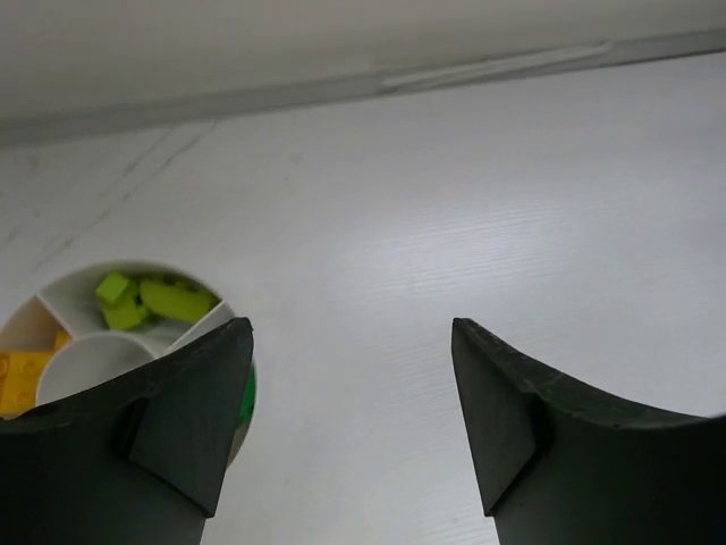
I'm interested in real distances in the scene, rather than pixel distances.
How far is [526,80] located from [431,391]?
0.979 feet

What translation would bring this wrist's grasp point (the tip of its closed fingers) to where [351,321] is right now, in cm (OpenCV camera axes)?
(-0.6, 1.8, 20.8)

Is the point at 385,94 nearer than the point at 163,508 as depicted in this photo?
No

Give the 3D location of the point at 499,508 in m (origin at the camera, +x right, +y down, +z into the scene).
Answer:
(0.029, 0.050, 0.097)

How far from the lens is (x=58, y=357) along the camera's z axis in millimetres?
219

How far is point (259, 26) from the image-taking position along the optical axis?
34.7cm

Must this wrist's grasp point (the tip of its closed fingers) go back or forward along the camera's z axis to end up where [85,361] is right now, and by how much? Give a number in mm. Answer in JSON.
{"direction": "forward", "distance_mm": 91}

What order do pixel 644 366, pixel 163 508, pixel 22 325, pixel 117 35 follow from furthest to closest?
pixel 644 366, pixel 117 35, pixel 22 325, pixel 163 508

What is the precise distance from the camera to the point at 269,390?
341 millimetres

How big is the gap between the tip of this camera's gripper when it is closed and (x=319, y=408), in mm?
214

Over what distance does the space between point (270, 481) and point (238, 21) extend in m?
0.350

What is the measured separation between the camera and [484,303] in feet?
1.224

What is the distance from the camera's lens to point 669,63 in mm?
435

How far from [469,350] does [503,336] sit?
26.4cm

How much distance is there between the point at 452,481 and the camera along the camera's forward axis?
347 mm

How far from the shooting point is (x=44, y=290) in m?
0.245

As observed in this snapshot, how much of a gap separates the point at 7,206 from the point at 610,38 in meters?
0.568

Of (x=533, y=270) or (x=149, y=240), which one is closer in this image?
(x=149, y=240)

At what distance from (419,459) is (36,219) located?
1.151 feet

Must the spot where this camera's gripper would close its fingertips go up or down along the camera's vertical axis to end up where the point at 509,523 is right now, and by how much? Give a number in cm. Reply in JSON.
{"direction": "down", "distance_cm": 3.4}

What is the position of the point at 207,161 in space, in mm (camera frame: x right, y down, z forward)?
(-131, -96, 363)

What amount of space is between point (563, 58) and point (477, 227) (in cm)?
20.3

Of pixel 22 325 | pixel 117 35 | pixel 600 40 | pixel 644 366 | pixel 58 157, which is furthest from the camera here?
pixel 600 40

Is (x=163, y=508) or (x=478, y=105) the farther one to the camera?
(x=478, y=105)

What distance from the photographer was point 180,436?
94 mm

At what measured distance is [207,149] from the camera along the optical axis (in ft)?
1.198

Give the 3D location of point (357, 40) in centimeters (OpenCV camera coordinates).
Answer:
(-0.7, -20.9, 38.7)
